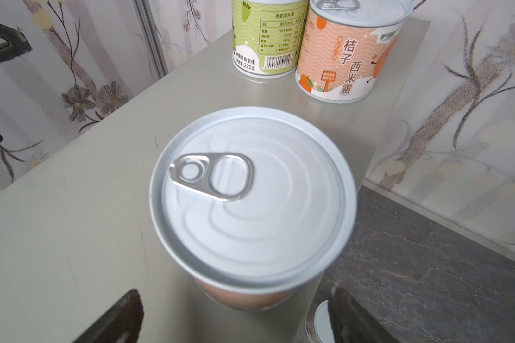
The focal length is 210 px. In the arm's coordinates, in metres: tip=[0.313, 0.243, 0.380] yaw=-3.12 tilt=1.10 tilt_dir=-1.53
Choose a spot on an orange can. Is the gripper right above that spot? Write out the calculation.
Orange can: pixel (251, 201)
Going straight down, the gripper lands at: (232, 301)
Offset right in the picture: about 0.010 m
Offset up in the picture: about 0.030 m
Picture right, in the arm's axes = (cos(yaw), sin(yaw)) = (cos(-3.12), sin(-3.12)) = (-1.000, -0.022)
Picture up, in the arm's axes = (-sin(yaw), cos(yaw)) = (0.022, -1.000)
Move = offset right * picture right + offset up * picture up = 0.010 * (-1.000, -0.022) + 0.030 * (0.022, -1.000) = (-0.009, -0.030) m
Target = tip + move = (0.313, 0.243) + (-0.009, -0.030) = (0.304, 0.213) m
Distance to move = sqrt((-0.009)^2 + (-0.030)^2) = 0.031 m
Lined up (within 0.02 m)? 0.031 >= 0.02, so no
